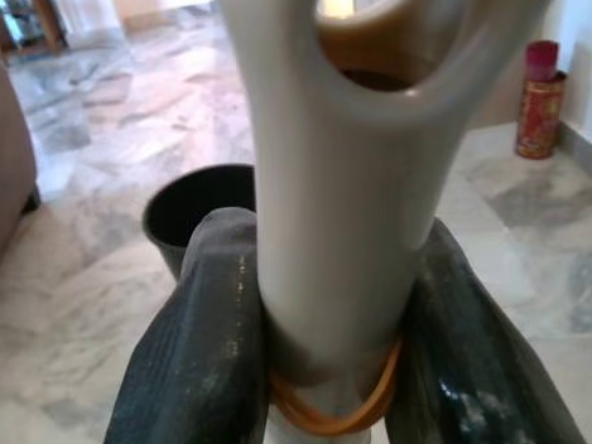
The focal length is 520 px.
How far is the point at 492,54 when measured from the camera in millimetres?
78

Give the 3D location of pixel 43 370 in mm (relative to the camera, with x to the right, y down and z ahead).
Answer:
(-548, 321, 1110)

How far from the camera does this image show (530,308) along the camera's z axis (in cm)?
105.8

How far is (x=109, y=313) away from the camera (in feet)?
3.994

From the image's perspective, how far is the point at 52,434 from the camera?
98.9 centimetres

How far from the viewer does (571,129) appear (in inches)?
54.78

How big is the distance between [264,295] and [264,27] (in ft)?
0.121

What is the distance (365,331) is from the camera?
0.215 feet

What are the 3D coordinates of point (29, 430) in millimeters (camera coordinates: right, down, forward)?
(-517, 405, 998)

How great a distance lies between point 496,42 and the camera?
0.251 feet

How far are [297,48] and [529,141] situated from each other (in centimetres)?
150.3

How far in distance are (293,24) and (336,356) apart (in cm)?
4.5

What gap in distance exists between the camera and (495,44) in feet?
0.252

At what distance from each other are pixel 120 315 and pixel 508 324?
4.055 ft

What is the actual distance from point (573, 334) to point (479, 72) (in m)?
1.074

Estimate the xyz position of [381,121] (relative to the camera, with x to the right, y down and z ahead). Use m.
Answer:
(0.013, -0.015, 0.075)

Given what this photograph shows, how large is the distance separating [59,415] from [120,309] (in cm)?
27.4

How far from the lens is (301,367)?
0.224 feet
